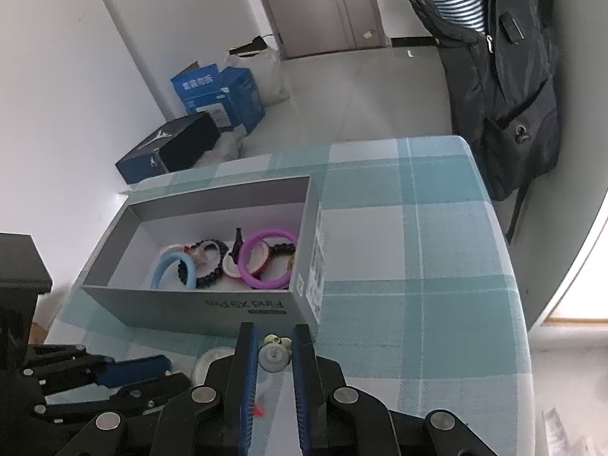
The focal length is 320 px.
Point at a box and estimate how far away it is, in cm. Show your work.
Position in the image: (118, 278)
Edges: (203, 189), (203, 334)
Size in the image = 334 - 189 = 145 px
True size ~ 11.5 cm
Distance from the camera = focal length * true size / size in the image = 320 * 11.5 / 145 = 25.4 cm
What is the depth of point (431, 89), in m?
1.271
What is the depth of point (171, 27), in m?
1.233
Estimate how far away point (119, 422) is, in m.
0.065
